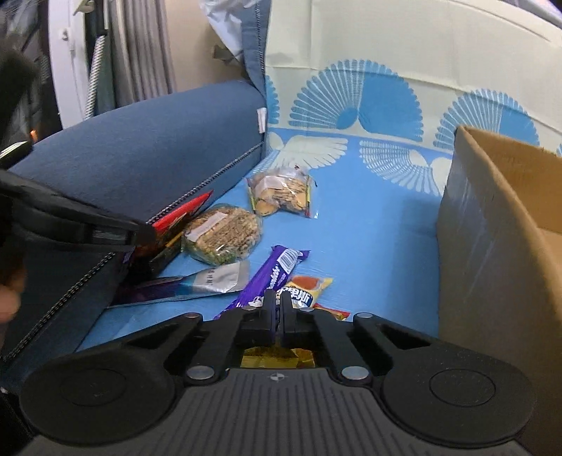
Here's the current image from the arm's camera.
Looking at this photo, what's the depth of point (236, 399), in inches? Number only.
1.9

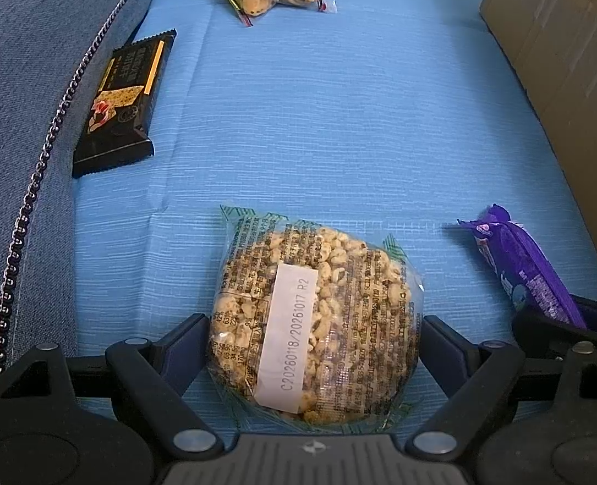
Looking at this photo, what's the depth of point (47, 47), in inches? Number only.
6.1

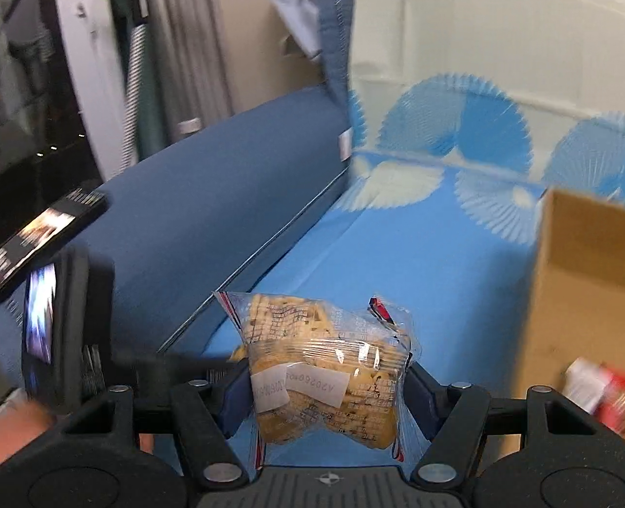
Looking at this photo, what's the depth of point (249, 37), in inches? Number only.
34.2

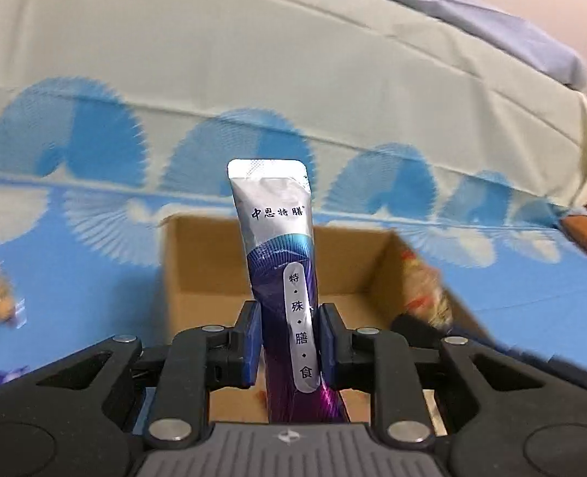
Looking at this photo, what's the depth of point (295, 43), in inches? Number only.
23.9

